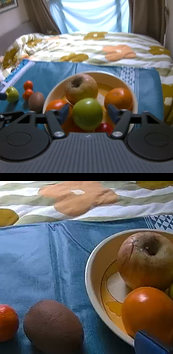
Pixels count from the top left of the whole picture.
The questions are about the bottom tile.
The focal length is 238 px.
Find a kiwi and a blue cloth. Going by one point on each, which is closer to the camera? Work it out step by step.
Kiwi: at (53, 328), depth ~ 21.7 cm
Blue cloth: at (12, 266), depth ~ 32.1 cm
Depths: 21.7 < 32.1
Closer to the camera: kiwi
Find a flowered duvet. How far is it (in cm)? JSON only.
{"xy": [37, 193], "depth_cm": 85.1}
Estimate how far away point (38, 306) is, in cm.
23.5
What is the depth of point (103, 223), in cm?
39.8
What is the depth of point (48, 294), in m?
0.29
